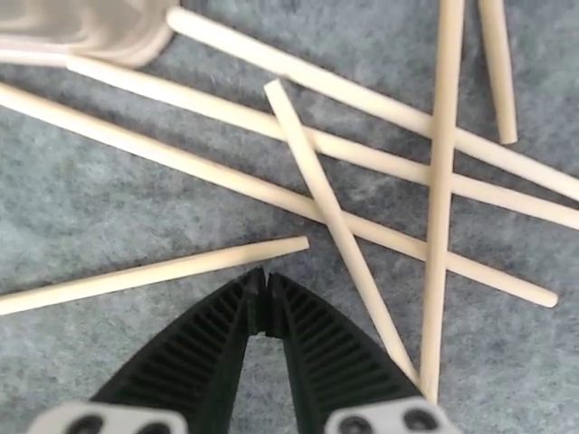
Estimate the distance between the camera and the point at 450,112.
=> It's about 12.1 cm away.
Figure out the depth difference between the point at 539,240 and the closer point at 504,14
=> 2.2 cm more distance.
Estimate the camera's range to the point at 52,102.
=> Somewhere near 11.6 cm.
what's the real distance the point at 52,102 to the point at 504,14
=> The distance is about 13.1 cm.
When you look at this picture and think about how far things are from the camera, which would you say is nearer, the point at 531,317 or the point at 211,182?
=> The point at 211,182 is nearer the lens.
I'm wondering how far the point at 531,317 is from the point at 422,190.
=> Roughly 6.5 cm.
